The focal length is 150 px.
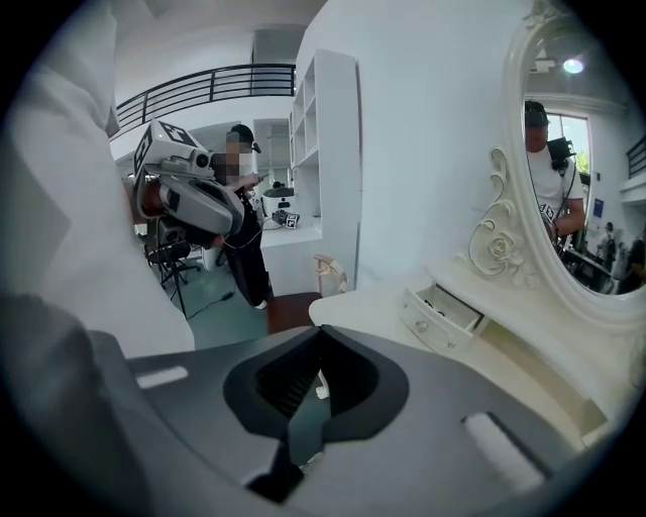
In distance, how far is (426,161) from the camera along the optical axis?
17.75 inches

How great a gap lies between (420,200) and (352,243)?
1.826 feet

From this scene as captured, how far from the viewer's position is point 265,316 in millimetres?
1364

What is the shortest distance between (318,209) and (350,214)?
0.69 meters

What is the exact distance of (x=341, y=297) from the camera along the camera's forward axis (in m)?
0.44

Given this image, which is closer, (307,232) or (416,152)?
(416,152)

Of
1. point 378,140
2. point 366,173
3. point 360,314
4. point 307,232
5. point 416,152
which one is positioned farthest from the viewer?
point 307,232

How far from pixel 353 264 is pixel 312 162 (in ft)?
2.83

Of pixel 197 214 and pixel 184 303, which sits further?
pixel 184 303

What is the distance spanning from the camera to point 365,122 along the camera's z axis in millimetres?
701

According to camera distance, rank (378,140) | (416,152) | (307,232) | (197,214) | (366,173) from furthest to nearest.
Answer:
(307,232), (366,173), (378,140), (416,152), (197,214)

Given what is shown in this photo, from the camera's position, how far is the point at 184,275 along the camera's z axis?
1.99 meters

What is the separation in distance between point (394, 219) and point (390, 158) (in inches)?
11.80

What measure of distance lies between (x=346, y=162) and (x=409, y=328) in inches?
34.57

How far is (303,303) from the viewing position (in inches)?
37.94

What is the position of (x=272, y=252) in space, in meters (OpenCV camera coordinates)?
(-0.303, -0.014, 0.884)

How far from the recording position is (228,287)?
1.76 m

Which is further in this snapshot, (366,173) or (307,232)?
(307,232)

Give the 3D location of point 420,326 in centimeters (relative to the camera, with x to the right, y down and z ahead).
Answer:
(21.3, 15.6, 28.1)

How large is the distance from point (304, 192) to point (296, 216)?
1.457ft

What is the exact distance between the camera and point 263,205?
216.2 cm

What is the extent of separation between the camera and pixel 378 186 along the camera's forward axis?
753mm

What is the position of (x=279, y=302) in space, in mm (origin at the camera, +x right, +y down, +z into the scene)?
(-288, 312, 963)
